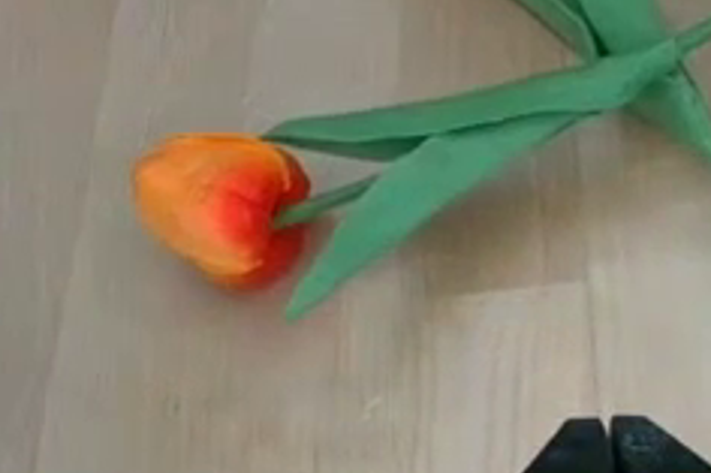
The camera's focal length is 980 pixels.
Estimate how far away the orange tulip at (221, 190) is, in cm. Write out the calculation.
True size ~ 3.6 cm
Endpoints: (221, 134), (221, 284)
Size in pixels = 284 - 134 = 150 px
Depth = focal length * true size / size in pixels = 980 * 3.6 / 150 = 23.5 cm
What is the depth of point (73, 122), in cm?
29.3
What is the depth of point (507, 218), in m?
0.248
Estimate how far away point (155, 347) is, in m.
0.252
